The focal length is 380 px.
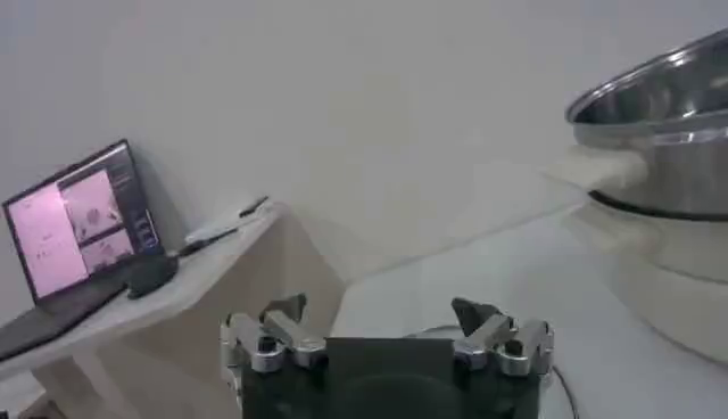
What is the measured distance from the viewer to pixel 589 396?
34.0 cm

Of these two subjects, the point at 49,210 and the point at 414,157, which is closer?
the point at 414,157

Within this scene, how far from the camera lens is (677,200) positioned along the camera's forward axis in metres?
0.259

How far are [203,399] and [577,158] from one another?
40.77 inches

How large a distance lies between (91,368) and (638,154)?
115.2 cm

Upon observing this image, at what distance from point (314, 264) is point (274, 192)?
0.565 ft

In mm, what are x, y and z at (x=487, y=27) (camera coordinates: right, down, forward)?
(202, -291, 598)

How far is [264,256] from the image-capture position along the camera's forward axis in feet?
2.638

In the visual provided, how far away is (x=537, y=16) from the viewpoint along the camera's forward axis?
1.905 ft

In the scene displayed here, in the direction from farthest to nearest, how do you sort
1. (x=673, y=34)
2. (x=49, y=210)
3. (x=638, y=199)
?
(x=49, y=210) → (x=673, y=34) → (x=638, y=199)

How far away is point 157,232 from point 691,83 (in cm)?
84.1

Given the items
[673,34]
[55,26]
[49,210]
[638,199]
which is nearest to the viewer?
[638,199]

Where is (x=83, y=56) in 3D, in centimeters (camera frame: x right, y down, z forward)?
(-53.8, -29.7, 72.1)

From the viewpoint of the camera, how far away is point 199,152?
74.8 centimetres

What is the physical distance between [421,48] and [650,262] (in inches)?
18.24

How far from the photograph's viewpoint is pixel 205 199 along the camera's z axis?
78.1 centimetres

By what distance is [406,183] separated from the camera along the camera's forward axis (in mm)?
706

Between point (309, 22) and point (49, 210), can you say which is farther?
point (49, 210)

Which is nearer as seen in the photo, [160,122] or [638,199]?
[638,199]

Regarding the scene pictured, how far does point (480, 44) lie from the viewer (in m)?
0.608

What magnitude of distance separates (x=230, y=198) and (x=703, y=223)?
2.372ft

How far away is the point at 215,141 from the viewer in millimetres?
736

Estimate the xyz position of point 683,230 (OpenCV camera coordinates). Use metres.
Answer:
(0.229, 0.015, 0.265)
